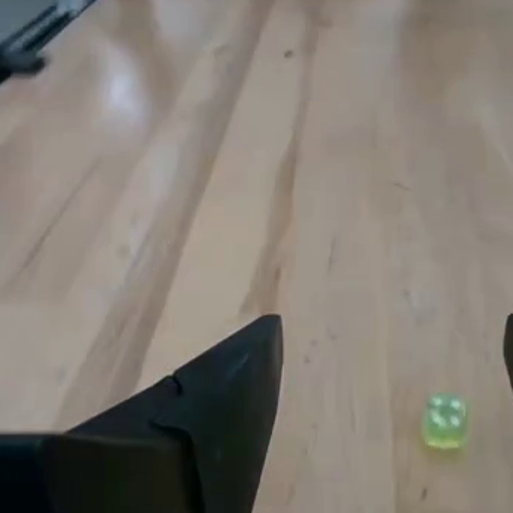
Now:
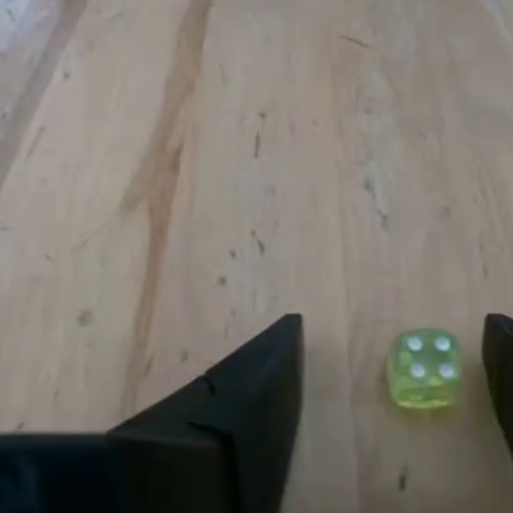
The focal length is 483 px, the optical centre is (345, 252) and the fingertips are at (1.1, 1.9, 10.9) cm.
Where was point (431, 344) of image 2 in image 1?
[449, 402]
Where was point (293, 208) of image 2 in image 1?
[354, 311]
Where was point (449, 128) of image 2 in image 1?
[467, 249]
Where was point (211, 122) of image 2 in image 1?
[299, 249]
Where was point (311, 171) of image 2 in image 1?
[367, 284]
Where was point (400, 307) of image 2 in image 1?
[428, 378]
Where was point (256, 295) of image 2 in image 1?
[329, 371]
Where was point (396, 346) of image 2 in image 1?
[424, 404]
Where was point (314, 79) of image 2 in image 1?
[370, 216]
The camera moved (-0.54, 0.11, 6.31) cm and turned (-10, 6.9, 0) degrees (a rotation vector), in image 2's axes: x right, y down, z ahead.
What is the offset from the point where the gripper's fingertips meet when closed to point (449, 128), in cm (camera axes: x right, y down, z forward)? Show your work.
Match in image 1: (467, 249)
Lens distortion: small
Without the rotation = (467, 249) rotated by (10, -6.9, 0) degrees = (408, 165)
Disparity in x = 408 - 449 = -41 px
Pixels from centre = 408 - 345 = 63 px
Depth = (focal length * move right - pixels from centre * move ahead) / disparity = (483 * (-0.54) - 63 * 6.31) / (-41) = (-260.82 - 397.53) / (-41) = -658.35 / (-41) = 16.1 cm
Right of the camera = (x - centre x) * depth / focal length = (449 - 345) * 16.1 / 483 = 3.5 cm
Down from the camera = (y - centre y) * depth / focal length = (128 - 252) * 16.1 / 483 = -4.1 cm
From the fingertips = (right, down, depth) - fingertips = (3.5, -4.1, 16.1) - (1.1, 1.9, 10.9) = (2.4, -6.0, 5.2) cm
Would closing now pinch that exact spot? no
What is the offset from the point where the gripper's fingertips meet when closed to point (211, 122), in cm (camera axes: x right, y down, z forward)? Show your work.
Match in image 1: (299, 249)
Lens distortion: small
Without the rotation = (299, 249) rotated by (10, -6.9, 0) degrees = (238, 163)
Disparity in y = 163 - 122 = 41 px
Pixels from centre = 163 - 252 = -89 px
Depth = (focal length * move down - pixels from centre * move ahead) / disparity = (483 * 0.11 - (-89) * 6.31) / 41 = (53.13 - (-561.59)) / 41 = 614.72 / 41 = 15.0 cm
Right of the camera = (x - centre x) * depth / focal length = (211 - 345) * 15.0 / 483 = -4.2 cm
Down from the camera = (y - centre y) * depth / focal length = (122 - 252) * 15.0 / 483 = -4.0 cm
From the fingertips = (right, down, depth) - fingertips = (-4.2, -4.0, 15.0) - (1.1, 1.9, 10.9) = (-5.3, -5.9, 4.1) cm
Would closing now pinch that exact spot? no
